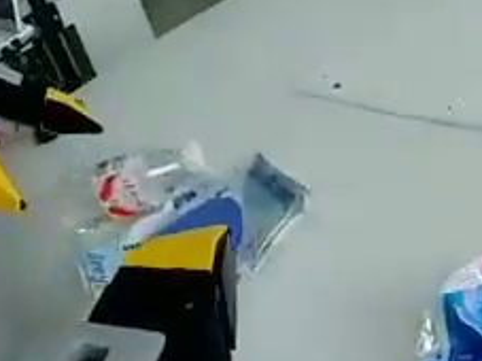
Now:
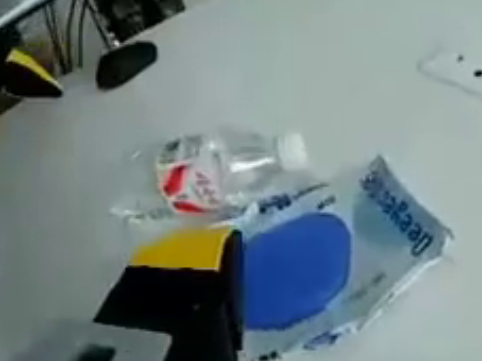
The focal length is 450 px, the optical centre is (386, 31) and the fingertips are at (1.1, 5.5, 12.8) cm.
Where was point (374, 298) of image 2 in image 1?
[258, 246]
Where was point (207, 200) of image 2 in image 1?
[134, 203]
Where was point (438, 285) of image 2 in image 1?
[307, 235]
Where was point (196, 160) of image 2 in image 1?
[122, 170]
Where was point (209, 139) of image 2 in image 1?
[131, 156]
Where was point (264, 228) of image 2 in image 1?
[177, 216]
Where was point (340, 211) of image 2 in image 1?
[234, 194]
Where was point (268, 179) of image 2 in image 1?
[177, 180]
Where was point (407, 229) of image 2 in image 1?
[279, 195]
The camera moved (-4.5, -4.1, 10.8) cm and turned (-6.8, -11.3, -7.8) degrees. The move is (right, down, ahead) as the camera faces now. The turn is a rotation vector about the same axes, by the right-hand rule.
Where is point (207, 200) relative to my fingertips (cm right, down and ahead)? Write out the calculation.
Same point in image 1: (134, 203)
Lens distortion: too large to triangulate
Depth by eye ≈ 30.4 cm
Right of the camera ≈ -13.6 cm
Down from the camera ≈ 12.9 cm
Offset = (right, down, depth) − fingertips = (-13.6, 12.9, 30.4) − (1.1, 5.5, 12.8) = (-14.7, 7.4, 17.6) cm
Between the fingers? no
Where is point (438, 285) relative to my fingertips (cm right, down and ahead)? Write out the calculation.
Same point in image 1: (307, 235)
Lens distortion: too large to triangulate
Depth by eye ≈ 24.5 cm
Right of the camera ≈ 3.2 cm
Down from the camera ≈ 15.8 cm
Offset = (right, down, depth) − fingertips = (3.2, 15.8, 24.5) − (1.1, 5.5, 12.8) = (2.1, 10.3, 11.7) cm
Between the fingers? no
